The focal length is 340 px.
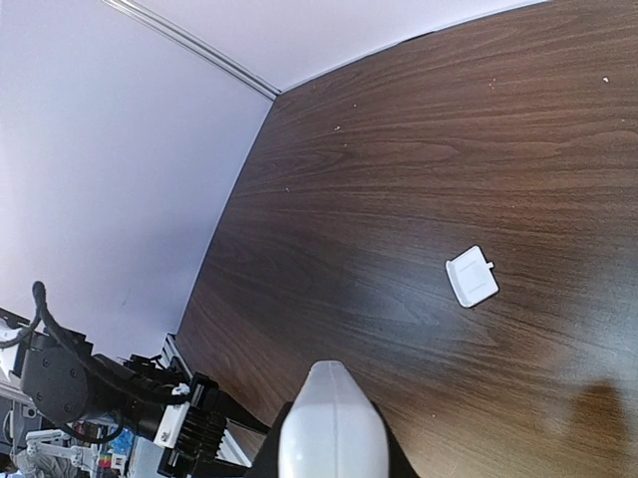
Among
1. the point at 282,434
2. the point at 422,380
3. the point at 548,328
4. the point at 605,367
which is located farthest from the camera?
the point at 422,380

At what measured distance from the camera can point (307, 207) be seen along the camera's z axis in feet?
1.731

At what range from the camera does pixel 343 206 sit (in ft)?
1.509

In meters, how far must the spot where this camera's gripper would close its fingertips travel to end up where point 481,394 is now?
0.201

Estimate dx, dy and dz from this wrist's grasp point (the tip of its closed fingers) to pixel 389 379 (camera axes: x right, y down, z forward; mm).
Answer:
(62, 84, 212)

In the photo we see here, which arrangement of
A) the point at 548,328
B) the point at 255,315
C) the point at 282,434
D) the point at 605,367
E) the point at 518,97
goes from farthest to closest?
1. the point at 255,315
2. the point at 518,97
3. the point at 548,328
4. the point at 605,367
5. the point at 282,434

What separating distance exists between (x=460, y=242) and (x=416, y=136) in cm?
16.5

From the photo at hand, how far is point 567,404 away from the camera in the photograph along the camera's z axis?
178 millimetres

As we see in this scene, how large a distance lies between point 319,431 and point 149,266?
82.2cm

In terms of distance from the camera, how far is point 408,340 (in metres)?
0.307

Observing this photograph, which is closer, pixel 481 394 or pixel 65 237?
pixel 481 394

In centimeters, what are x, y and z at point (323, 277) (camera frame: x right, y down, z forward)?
(0.0, 5.2, 43.5)

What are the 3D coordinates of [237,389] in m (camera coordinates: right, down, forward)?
(-0.135, 0.240, 0.483)

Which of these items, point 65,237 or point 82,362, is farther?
point 65,237

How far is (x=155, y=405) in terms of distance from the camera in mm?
240

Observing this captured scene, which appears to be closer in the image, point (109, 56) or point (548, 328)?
point (548, 328)

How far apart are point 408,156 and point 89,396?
409mm

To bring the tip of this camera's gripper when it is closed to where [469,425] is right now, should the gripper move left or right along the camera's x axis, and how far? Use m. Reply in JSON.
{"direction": "right", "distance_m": 0.116}

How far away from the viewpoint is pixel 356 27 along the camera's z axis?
0.558m

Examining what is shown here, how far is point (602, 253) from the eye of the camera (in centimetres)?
19.8

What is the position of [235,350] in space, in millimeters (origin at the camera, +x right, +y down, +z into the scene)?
(-146, 188, 528)

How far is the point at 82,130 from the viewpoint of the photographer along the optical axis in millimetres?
631

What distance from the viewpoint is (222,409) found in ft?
0.839

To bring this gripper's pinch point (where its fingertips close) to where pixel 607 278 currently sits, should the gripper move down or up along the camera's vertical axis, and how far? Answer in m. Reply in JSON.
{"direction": "up", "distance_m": 0.023}

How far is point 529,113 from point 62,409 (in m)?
0.485

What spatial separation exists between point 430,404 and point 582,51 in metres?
0.395

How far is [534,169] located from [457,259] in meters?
0.114
